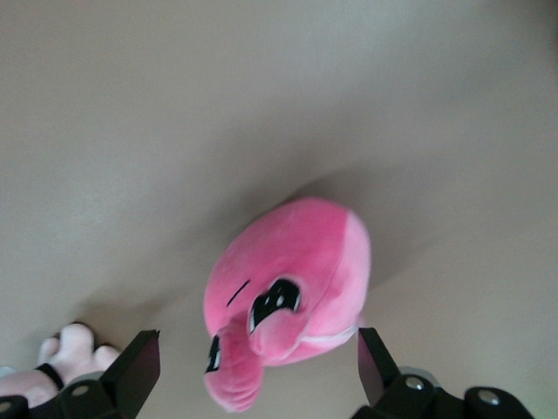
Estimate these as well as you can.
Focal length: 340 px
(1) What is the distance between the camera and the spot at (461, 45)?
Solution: I'd estimate 31 cm.
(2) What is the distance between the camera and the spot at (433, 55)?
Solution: I'd estimate 32 cm.
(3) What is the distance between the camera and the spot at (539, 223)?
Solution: I'd estimate 37 cm.
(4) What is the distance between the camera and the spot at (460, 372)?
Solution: I'd estimate 45 cm.
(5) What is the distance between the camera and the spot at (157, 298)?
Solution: I'd estimate 46 cm.
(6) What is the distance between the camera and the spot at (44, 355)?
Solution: I'd estimate 47 cm.
